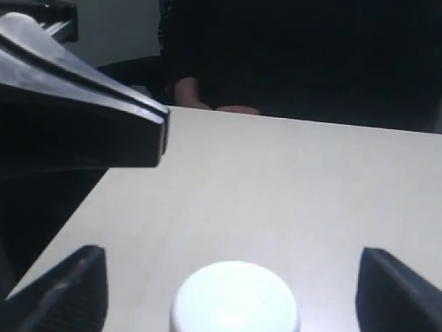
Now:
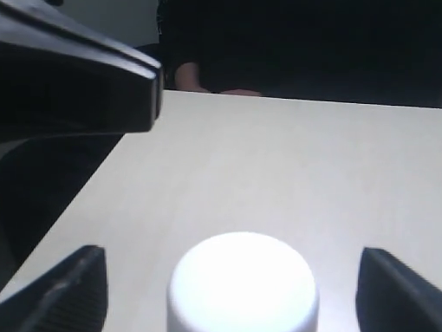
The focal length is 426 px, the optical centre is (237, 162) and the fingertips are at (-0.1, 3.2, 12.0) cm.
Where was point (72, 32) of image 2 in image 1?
[93, 81]
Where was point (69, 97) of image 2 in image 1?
[87, 138]
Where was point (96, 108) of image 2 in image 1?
[110, 148]
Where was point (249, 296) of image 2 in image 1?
[241, 320]
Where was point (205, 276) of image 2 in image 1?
[204, 302]
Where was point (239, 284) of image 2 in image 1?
[233, 309]
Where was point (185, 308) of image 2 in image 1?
[187, 329]
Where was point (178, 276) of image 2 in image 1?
[181, 301]
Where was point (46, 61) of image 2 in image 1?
[70, 108]
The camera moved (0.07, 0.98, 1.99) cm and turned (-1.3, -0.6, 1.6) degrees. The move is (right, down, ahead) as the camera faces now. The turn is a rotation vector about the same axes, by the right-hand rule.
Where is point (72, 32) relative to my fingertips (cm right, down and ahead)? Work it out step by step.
In image 1: (93, 81)
Lens distortion: small
With the camera's turn undone = (93, 81) rotated by (1.3, 0.6, -1.6) degrees = (95, 75)
Shift in y = 75 - 32 = 43 px
Pixels from centre = 75 - 162 = -87 px
Depth = (focal length * move down - pixels from centre * move ahead) / shift = (426 * 0.98 - (-87) * 1.99) / 43 = (417.48 - (-173.13)) / 43 = 590.61 / 43 = 13.7 cm
Right of the camera = (x - centre x) * depth / focal length = (72 - 237) * 13.7 / 426 = -5.3 cm
Down from the camera = (y - centre y) * depth / focal length = (32 - 162) * 13.7 / 426 = -4.2 cm
Offset = (right, down, depth) - fingertips = (-5.3, -4.2, 13.7) - (-0.1, 3.2, 12.0) = (-5.2, -7.4, 1.7) cm
Would closing now pinch that exact spot? no
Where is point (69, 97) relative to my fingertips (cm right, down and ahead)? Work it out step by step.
In image 1: (87, 138)
Lens distortion: small
With the camera's turn undone = (87, 138) rotated by (1.3, 0.6, -1.6) degrees = (91, 133)
Shift in y = 133 - 97 = 36 px
Pixels from centre = 133 - 162 = -29 px
Depth = (focal length * move down - pixels from centre * move ahead) / shift = (426 * 0.98 - (-29) * 1.99) / 36 = (417.48 - (-57.71)) / 36 = 475.19 / 36 = 13.2 cm
Right of the camera = (x - centre x) * depth / focal length = (69 - 237) * 13.2 / 426 = -5.2 cm
Down from the camera = (y - centre y) * depth / focal length = (97 - 162) * 13.2 / 426 = -2.0 cm
Offset = (right, down, depth) - fingertips = (-5.2, -2.0, 13.2) - (-0.1, 3.2, 12.0) = (-5.1, -5.2, 1.2) cm
Would closing now pinch that exact spot? no
